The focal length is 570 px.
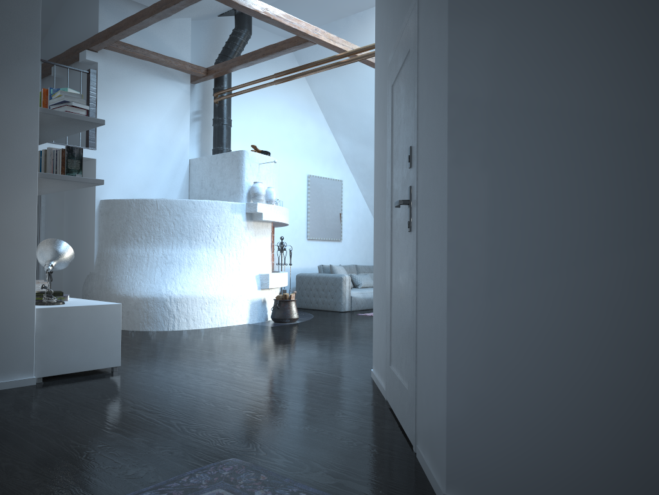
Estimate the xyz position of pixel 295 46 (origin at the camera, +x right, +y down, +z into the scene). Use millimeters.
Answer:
(-428, -2494, 7101)

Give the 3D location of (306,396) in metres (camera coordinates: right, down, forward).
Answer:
(-0.14, 0.92, 3.54)

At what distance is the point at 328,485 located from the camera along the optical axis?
7.06ft

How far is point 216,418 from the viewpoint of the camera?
9.97 ft

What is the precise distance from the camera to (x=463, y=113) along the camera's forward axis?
6.43ft

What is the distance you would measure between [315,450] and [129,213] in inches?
212

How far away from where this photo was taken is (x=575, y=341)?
1697 mm

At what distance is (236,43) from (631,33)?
7.64 m

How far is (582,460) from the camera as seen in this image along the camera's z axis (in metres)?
1.68

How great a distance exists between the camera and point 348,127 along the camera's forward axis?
10739mm

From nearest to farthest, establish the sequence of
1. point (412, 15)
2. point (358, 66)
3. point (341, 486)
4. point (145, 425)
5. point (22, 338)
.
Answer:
point (341, 486)
point (412, 15)
point (145, 425)
point (22, 338)
point (358, 66)

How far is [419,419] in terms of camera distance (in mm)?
2458

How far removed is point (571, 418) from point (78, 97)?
12.8ft

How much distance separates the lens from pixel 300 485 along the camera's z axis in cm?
214

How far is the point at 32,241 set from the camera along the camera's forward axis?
381 cm

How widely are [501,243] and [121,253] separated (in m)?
6.13

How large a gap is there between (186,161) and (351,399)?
18.9 feet

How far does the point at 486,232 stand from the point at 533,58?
0.57 metres

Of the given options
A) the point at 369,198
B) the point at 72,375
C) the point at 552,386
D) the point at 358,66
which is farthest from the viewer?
the point at 369,198

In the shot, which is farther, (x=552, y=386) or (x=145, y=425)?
(x=145, y=425)

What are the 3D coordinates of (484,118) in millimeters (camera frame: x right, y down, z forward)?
(517, -431, 1906)

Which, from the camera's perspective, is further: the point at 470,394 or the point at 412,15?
the point at 412,15

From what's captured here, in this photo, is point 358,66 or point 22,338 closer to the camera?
point 22,338
